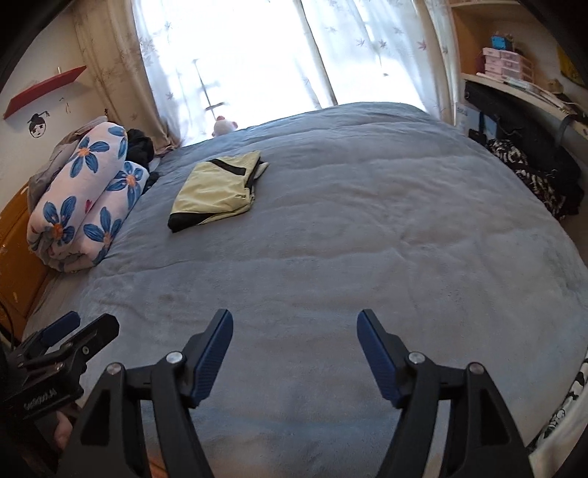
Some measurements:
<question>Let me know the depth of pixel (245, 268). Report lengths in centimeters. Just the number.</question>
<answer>42.7</answer>
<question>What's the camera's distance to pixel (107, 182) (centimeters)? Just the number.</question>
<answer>68.0</answer>
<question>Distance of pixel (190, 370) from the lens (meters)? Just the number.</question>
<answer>0.072</answer>
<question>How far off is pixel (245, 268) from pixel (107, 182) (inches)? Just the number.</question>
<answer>32.5</answer>
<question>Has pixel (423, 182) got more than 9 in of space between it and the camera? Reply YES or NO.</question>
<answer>YES</answer>
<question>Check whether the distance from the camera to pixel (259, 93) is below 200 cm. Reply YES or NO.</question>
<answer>YES</answer>
